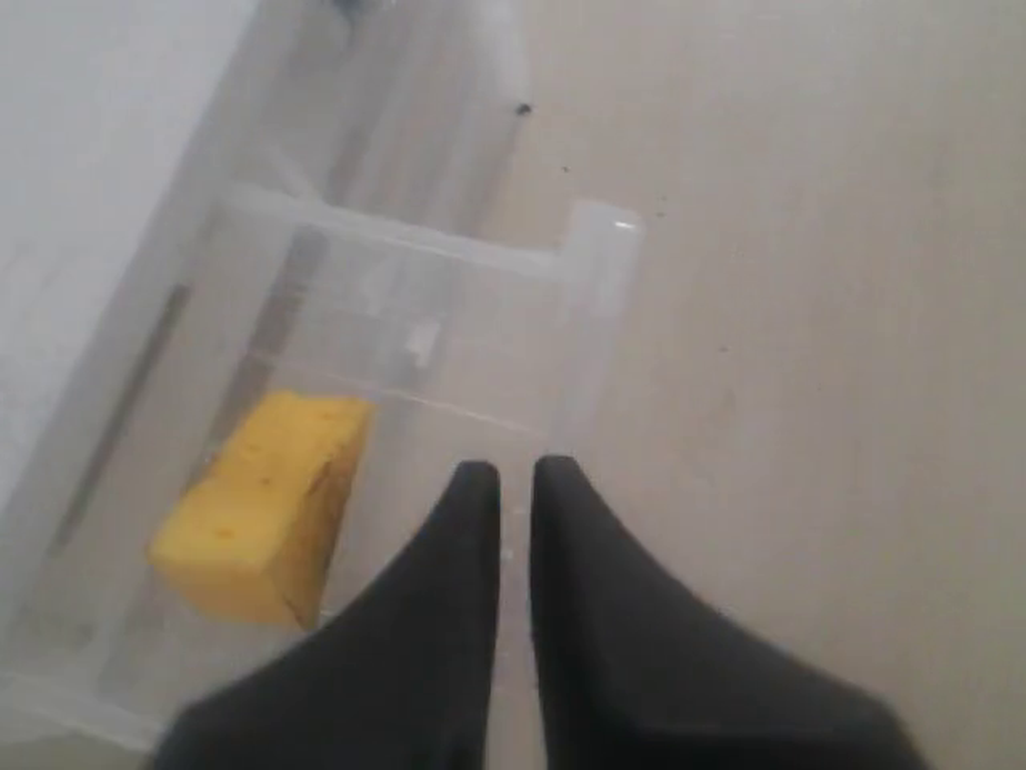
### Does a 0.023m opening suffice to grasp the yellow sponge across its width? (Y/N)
N.

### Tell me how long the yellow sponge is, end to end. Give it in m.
close to 0.07m

